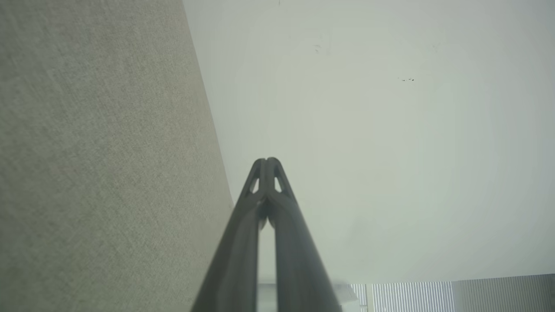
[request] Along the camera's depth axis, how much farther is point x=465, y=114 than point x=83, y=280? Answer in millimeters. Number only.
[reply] 525
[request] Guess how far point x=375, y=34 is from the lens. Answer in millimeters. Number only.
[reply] 549
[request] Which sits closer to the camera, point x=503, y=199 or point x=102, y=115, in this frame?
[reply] point x=102, y=115
